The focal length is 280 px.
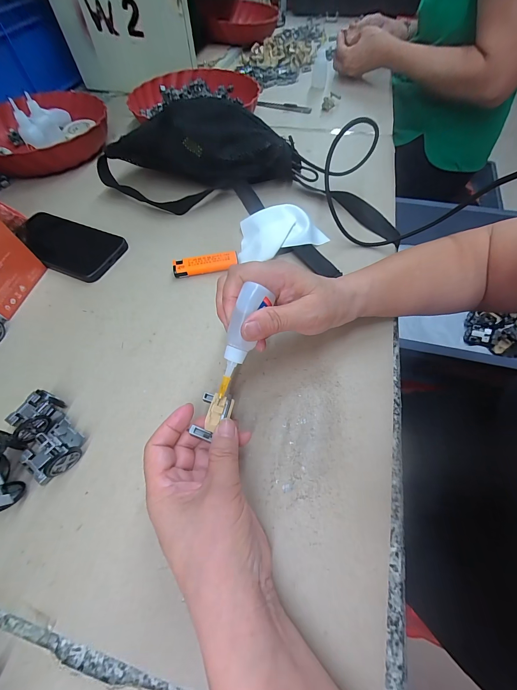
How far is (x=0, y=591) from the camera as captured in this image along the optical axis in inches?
7.78

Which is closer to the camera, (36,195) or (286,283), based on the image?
(286,283)

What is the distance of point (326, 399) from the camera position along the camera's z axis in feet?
0.846

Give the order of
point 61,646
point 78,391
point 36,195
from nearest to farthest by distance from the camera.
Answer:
point 61,646 → point 78,391 → point 36,195

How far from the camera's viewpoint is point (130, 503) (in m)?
0.223

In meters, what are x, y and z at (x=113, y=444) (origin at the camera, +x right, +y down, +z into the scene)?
(-0.129, 0.088, 0.246)

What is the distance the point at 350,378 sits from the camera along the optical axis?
0.269 m

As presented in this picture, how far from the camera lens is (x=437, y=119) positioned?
0.604 m

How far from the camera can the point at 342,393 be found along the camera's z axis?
0.261 meters

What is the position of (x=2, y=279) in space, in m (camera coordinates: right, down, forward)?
(-0.288, -0.074, 0.311)

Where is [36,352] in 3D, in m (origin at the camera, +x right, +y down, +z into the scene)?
(-0.241, 0.009, 0.300)

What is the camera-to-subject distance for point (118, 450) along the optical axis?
24.3 cm

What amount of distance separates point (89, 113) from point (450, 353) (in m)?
0.808

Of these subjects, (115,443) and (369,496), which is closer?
(369,496)

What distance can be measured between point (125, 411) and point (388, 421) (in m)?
0.242

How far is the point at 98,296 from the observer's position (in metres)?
0.335

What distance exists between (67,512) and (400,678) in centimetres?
25.4

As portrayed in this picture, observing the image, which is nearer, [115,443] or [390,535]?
[390,535]

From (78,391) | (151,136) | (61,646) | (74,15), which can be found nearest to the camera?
(61,646)

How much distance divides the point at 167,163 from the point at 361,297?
0.357 metres

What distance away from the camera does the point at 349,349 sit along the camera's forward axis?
0.284 m

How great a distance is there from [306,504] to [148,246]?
36.0 cm

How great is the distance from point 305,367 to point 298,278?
97 mm
